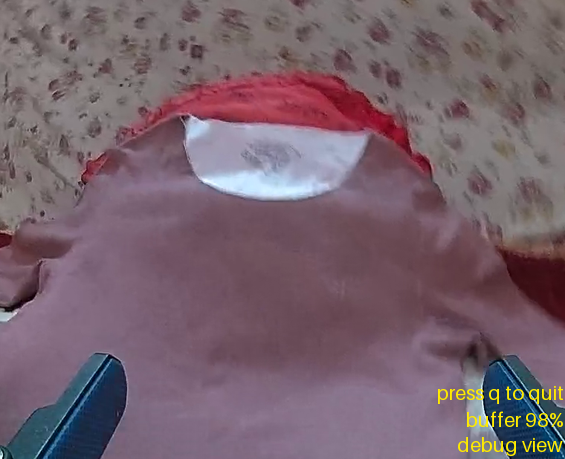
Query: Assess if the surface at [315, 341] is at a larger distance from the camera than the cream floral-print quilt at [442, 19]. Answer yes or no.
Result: No
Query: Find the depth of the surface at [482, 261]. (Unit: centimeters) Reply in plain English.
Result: The depth is 40.4 centimeters.
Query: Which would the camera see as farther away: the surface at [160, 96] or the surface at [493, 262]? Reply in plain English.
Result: The surface at [160, 96] is more distant.
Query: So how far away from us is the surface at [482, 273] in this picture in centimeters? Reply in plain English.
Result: I'd say 39.9 centimeters.
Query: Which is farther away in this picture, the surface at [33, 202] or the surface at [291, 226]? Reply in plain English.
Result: The more distant is the surface at [33, 202].
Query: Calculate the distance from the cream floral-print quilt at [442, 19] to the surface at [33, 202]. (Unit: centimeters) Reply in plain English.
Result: It's about 62.5 centimeters.
